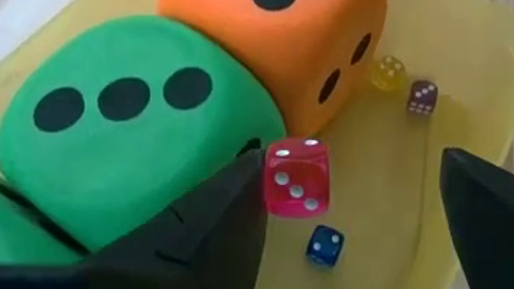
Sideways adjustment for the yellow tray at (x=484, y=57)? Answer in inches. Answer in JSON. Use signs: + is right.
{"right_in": 3}
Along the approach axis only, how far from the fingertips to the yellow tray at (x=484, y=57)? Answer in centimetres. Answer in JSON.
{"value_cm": 16}
